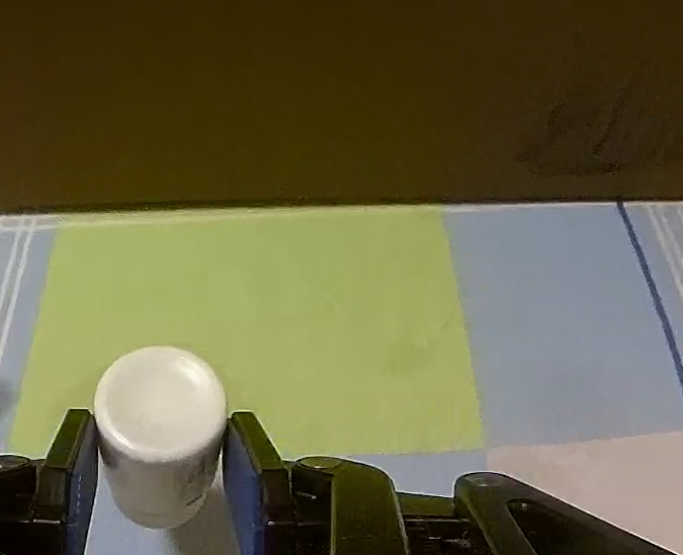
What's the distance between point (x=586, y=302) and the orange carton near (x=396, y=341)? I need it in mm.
I can't answer that: there isn't an orange carton in the photo.

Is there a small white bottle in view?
Yes

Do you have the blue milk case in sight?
No

